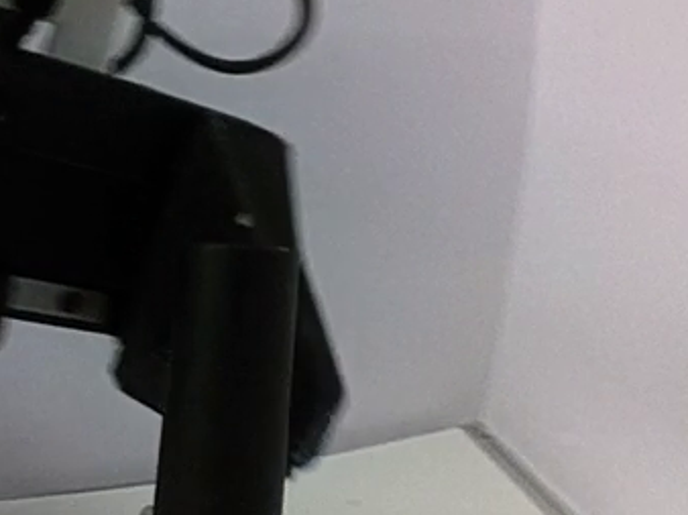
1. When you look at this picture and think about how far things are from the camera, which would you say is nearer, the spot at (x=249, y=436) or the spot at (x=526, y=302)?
The spot at (x=249, y=436).
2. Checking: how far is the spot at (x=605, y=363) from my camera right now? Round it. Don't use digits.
Sixty-nine centimetres.
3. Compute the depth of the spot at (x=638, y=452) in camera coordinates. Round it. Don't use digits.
Sixty-five centimetres.
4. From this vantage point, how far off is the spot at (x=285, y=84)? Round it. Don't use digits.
Sixty-nine centimetres.
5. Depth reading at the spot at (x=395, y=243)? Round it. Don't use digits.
Eighty-one centimetres.
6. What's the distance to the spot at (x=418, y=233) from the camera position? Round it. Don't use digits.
Eighty-two centimetres.
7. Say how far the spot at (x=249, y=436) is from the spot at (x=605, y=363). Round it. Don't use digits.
Sixty-nine centimetres.
